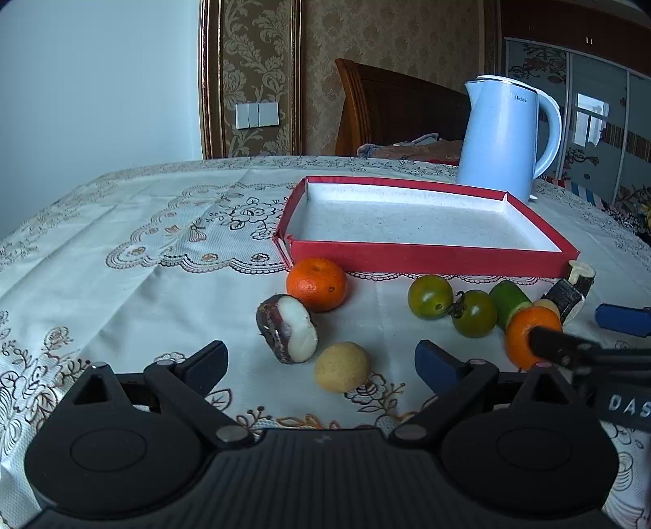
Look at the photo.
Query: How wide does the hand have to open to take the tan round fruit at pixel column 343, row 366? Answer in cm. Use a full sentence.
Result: To grasp the tan round fruit at pixel column 343, row 366, the gripper must open about 3.1 centimeters.
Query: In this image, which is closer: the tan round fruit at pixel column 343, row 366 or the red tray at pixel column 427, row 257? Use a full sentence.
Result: When the tan round fruit at pixel column 343, row 366 and the red tray at pixel column 427, row 257 are compared by distance to the camera, the closer is the tan round fruit.
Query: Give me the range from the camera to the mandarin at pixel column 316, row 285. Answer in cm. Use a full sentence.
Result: The estimated depth of the mandarin at pixel column 316, row 285 from the camera is 21.1 centimeters.
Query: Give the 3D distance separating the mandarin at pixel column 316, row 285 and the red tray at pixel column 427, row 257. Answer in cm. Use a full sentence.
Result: The actual distance between the mandarin at pixel column 316, row 285 and the red tray at pixel column 427, row 257 is close to 10.7 centimeters.
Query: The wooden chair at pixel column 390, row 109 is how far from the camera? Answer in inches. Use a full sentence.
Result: From the viewpoint of this photo, the wooden chair at pixel column 390, row 109 is 52.4 inches away.
